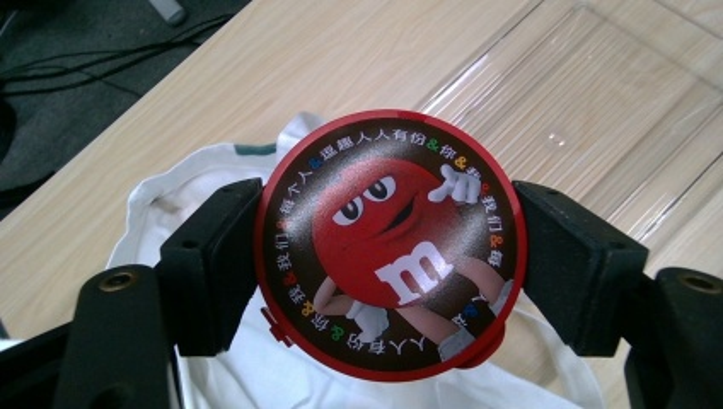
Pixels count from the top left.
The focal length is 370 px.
Is the round red tin located at (389,247) or is the white tote bag located at (173,191) the farther one from the camera?
the white tote bag
Report the depth value at the point at (21,132). I need it in centimeters.
around 122.4 centimeters
Is the point at (645,346) at less than 10 centimeters from the camera? Write 1 for yes and 0 for no.
1
Can you tell how much farther the camera is from the point at (154,41) than from the point at (217,331)? I need it in centimeters.
around 115.7 centimeters
Depth of the point at (488,247) from the viewer? I need it in centimeters.
around 8.4 centimeters
I need to know: is the point at (26,36) over 90 centimeters from the camera? Write 1 for yes and 0 for no.
1
how far is the round red tin located at (389,247) from the white tote bag located at (173,191) in real life
I need it in centimeters.
around 27.1 centimeters
Estimate the camera's range to the point at (471,46). I need it in centimeters.
around 35.5 centimeters
